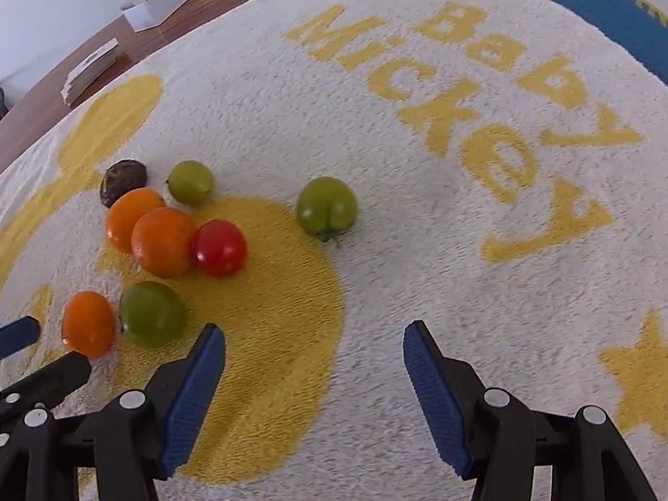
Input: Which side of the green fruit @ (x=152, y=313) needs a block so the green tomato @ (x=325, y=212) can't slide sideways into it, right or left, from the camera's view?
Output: Right.
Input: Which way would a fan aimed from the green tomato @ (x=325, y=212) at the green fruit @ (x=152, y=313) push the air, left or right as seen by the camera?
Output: Left.
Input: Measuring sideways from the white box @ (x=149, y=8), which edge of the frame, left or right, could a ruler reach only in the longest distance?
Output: Right.
